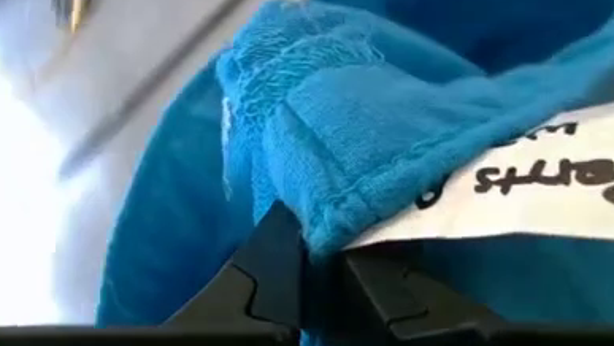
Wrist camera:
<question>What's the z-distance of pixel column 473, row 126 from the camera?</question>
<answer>Pixel column 473, row 126 sits about 9.1cm away.</answer>
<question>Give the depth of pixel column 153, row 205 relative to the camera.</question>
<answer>Around 15.6cm.</answer>
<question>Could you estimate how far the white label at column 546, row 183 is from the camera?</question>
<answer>Roughly 8.1cm from the viewpoint.</answer>
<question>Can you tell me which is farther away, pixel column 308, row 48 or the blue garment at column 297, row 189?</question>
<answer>I think pixel column 308, row 48.</answer>
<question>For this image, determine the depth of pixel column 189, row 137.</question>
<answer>Roughly 15.6cm from the viewpoint.</answer>
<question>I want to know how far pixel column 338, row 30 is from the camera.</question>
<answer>About 12.2cm.</answer>
